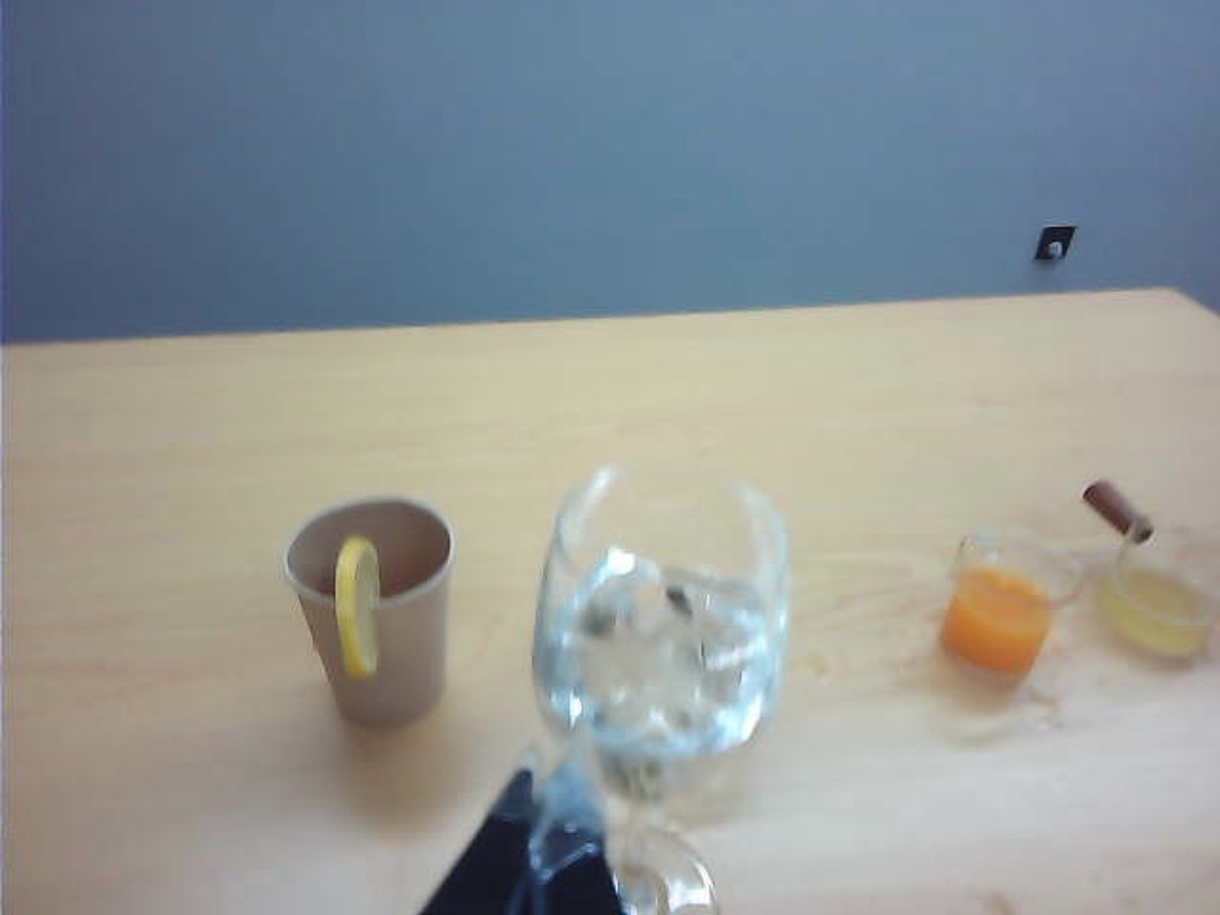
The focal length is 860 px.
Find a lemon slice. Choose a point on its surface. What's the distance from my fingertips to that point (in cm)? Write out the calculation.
Where the fingertips would meet: pixel (541, 806), depth ≈ 9.5 cm
Lemon slice: pixel (357, 580), depth ≈ 34.3 cm
Ahead = object depth − fingertip depth = 34.3 − 9.5 = 24.8 cm
Right of the fingertips ≈ -9.7 cm
Down from the fingertips ≈ 1.0 cm
Straight-line distance = √(ahead² + right² + down²) = √(24.8² + (-9.7)² + 1.0²) = 26.6 cm
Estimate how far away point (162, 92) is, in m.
1.497
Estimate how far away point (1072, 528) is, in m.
0.576
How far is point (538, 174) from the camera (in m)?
1.734
